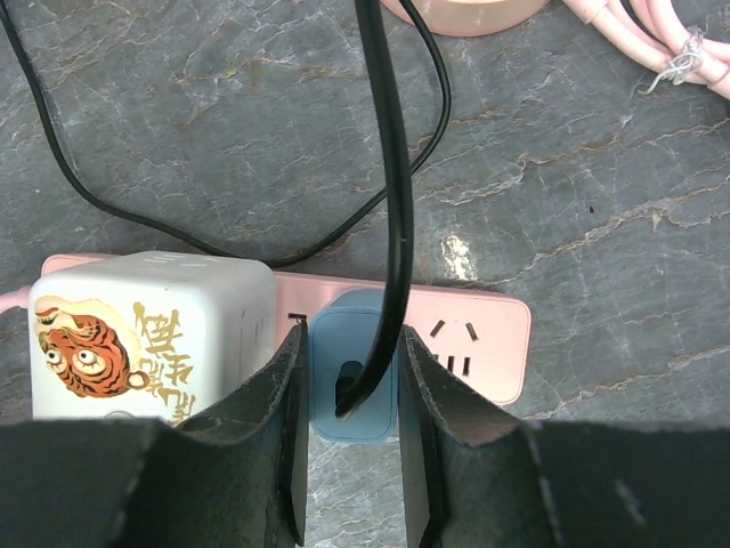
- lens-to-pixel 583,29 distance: 19 cm
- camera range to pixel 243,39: 20 cm
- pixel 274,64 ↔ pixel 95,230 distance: 11 cm
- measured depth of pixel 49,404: 12 cm
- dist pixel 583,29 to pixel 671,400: 17 cm
